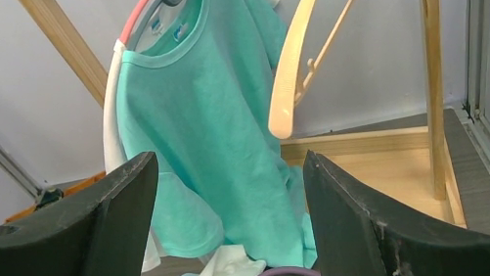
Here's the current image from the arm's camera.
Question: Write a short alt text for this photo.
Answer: Teal fabric hanging beside a light wooden frame, seen between two black gripper fingers.

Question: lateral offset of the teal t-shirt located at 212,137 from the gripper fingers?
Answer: left: 1.2 inches

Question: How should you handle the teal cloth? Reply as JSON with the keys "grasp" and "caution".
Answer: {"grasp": "pinch a loose fold of the fabric between the fingers", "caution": "lift slowly so it does not snag on the wood or drag the other fabric along"}

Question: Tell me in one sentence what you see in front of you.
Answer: A piece of teal cloth is draped next to some pale fabric and light wooden furniture, with a plain pale wall behind.

